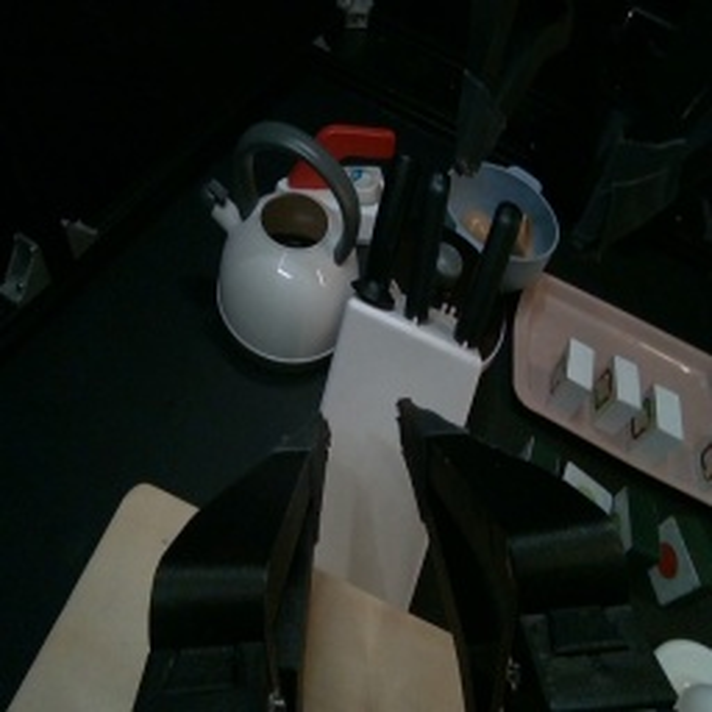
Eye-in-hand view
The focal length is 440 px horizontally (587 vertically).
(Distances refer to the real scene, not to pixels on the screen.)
**Question:** How far apart, point to point, are the point at (59, 410) and the point at (685, 324)?
**Answer:** 60.1 cm.

**Question:** Find the real distance, not the image one, between the point at (95, 449) and the point at (616, 438).
**Answer:** 40.9 cm.

**Question:** What is the depth value of the point at (513, 184)?
**Answer:** 44.6 cm.

**Question:** Report the depth value at the point at (59, 410).
**Answer:** 30.8 cm.

**Question:** Which is at a greater distance from the camera, the point at (62, 629) or the point at (685, 324)?
**Answer:** The point at (685, 324).

